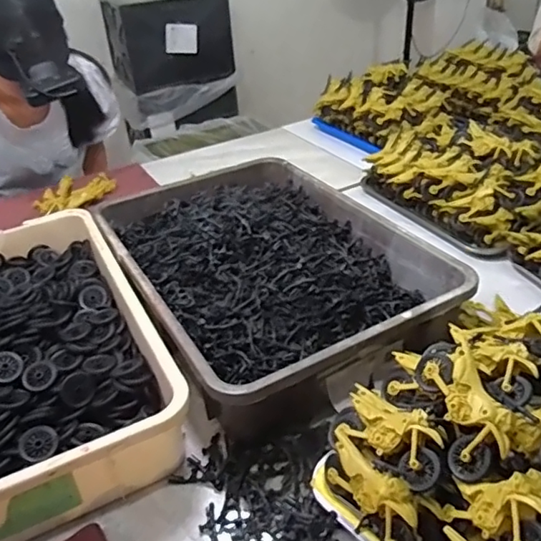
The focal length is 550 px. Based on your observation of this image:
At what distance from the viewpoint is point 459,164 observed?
95.1 cm

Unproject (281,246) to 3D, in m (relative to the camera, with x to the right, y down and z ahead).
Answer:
(0.016, -0.035, 0.810)

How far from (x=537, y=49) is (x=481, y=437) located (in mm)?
1826

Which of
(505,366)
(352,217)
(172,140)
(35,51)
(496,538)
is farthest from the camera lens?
(172,140)

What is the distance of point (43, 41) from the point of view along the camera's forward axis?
3.135 feet

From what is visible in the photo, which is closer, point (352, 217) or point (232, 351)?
point (232, 351)

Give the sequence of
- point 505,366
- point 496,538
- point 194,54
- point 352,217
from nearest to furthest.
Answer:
point 496,538
point 505,366
point 352,217
point 194,54

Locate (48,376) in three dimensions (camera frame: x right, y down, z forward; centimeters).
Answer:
(-25.5, 12.1, 63.0)

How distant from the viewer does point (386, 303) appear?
0.739 m

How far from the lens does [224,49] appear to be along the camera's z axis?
220.6 cm

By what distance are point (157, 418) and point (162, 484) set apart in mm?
97

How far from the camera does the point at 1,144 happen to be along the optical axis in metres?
1.150

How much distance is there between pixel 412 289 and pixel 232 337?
264 mm

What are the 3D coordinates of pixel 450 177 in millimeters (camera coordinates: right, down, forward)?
(310, -161, 948)

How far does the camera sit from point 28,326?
0.667 meters

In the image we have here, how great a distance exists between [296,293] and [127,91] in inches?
66.53

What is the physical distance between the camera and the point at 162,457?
57.5 cm

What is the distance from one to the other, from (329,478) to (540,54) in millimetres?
1871

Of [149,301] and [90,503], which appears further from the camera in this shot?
[149,301]

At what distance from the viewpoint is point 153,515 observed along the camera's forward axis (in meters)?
0.542

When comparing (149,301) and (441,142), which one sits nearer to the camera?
(149,301)

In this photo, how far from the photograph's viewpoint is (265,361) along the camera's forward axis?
2.199 feet

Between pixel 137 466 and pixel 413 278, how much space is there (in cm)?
43.8
